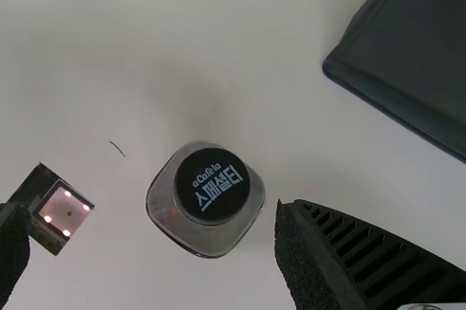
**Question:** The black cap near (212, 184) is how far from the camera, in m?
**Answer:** roughly 0.187 m

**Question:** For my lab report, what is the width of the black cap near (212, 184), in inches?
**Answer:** roughly 1.5 in

